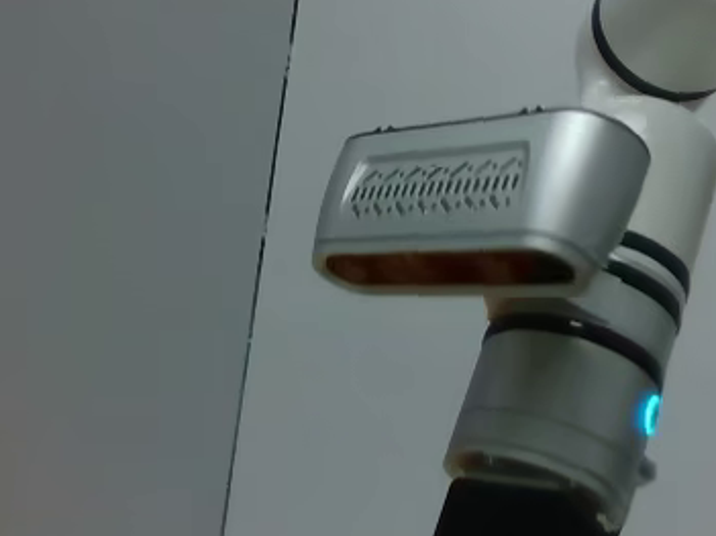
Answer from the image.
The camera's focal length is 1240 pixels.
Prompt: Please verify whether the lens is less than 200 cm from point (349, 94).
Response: Yes

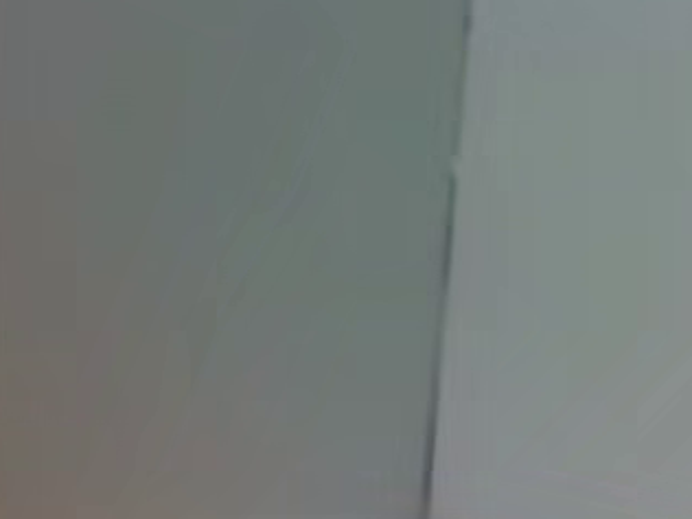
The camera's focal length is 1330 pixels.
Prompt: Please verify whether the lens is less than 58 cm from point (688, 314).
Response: No

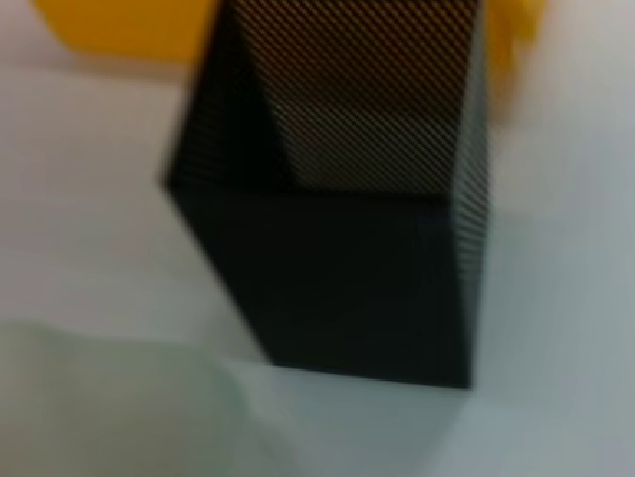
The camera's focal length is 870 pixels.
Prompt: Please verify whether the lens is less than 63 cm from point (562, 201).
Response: Yes

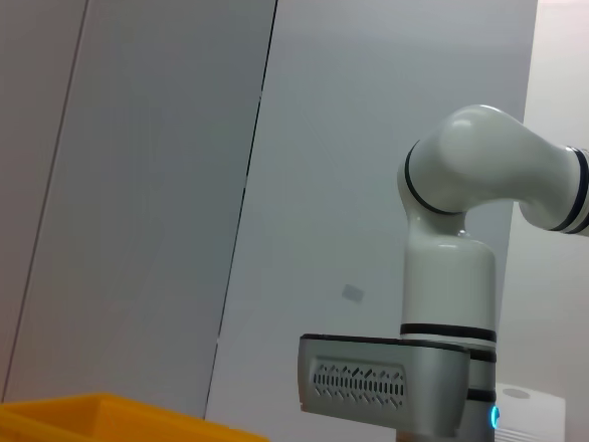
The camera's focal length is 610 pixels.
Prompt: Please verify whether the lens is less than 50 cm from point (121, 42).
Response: No

